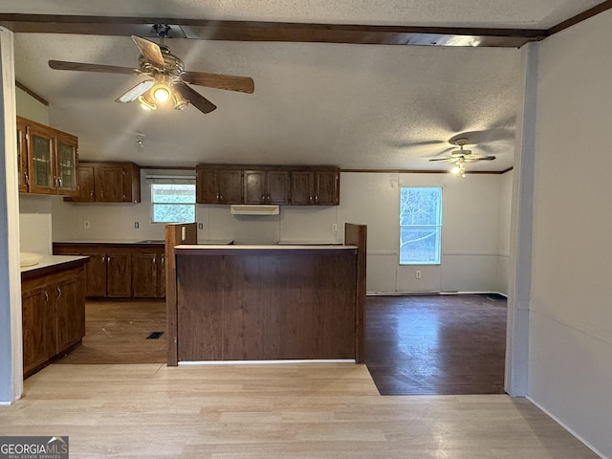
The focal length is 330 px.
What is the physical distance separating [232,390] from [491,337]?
116 inches

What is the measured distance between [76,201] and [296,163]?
366 cm

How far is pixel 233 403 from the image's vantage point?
2271 millimetres

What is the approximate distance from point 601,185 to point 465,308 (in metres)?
3.50

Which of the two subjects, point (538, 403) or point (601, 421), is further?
point (538, 403)

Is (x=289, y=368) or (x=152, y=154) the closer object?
(x=289, y=368)

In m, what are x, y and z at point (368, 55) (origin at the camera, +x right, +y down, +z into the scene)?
(0.54, -1.49, 2.81)

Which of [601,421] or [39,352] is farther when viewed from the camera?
[39,352]

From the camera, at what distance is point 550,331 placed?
2.19 meters

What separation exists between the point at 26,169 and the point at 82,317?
1509mm

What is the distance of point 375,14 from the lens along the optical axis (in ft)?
6.81

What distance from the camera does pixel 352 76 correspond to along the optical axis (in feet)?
10.2

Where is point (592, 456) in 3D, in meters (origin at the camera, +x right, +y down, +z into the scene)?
(1.59, 1.26, 1.81)

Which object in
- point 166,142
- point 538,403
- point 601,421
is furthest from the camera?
point 166,142

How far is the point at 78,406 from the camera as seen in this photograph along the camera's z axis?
2203 millimetres

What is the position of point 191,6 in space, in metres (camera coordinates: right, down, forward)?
(-0.71, -1.39, 2.03)

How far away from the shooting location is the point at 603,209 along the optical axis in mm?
1813

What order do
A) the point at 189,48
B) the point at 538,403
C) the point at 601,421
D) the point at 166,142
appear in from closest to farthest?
the point at 601,421 → the point at 538,403 → the point at 189,48 → the point at 166,142

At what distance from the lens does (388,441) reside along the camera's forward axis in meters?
1.91

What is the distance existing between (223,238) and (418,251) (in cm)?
352

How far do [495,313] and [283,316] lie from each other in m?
3.45

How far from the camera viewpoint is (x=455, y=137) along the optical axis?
418cm

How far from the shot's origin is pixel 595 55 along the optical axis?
1878 millimetres
